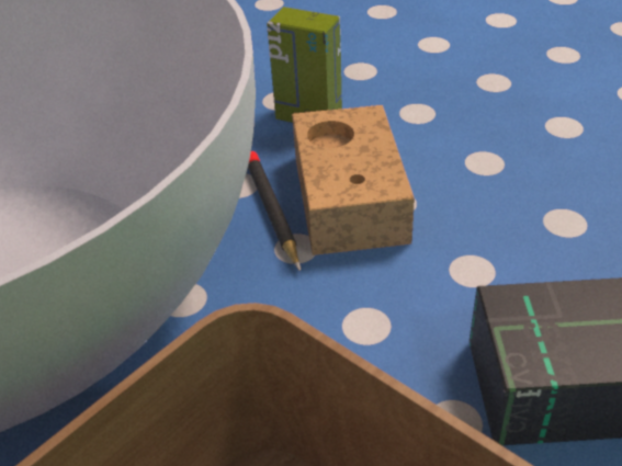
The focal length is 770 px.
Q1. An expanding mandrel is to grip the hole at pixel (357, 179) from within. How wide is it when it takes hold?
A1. around 0.3 inches

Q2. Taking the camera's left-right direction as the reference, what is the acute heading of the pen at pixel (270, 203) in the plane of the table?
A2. around 73°

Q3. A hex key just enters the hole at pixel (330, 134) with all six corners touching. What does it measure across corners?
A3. around 0.9 inches

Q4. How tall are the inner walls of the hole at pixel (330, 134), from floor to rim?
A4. around 0.3 inches

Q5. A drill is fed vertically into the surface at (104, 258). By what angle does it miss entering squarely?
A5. around 88°

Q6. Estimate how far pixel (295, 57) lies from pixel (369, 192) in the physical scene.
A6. around 3.9 inches

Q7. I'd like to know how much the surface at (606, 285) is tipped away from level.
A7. around 0°

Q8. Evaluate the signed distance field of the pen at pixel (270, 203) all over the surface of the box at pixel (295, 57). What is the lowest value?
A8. around 1.5 inches

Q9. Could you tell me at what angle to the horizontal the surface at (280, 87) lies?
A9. around 90°

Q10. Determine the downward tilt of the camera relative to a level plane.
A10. around 42°

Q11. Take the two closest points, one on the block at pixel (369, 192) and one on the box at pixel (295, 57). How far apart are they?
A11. around 0.8 inches

